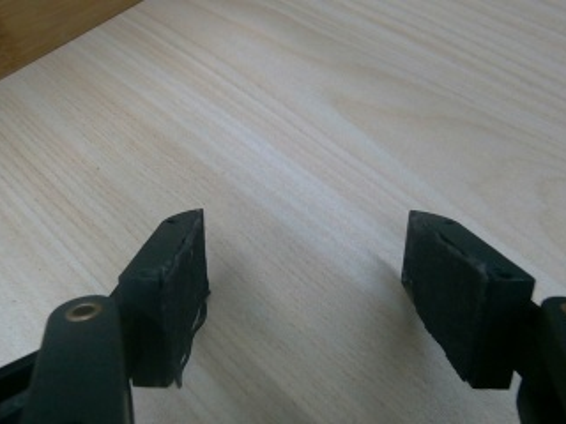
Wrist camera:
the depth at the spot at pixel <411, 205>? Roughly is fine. 12 centimetres from the camera.
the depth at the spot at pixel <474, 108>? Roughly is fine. 15 centimetres from the camera.
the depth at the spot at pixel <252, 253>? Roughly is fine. 11 centimetres from the camera.
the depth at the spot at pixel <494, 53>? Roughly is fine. 16 centimetres from the camera.
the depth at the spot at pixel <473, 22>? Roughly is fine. 17 centimetres from the camera.
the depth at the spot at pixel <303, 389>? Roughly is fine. 10 centimetres from the camera.
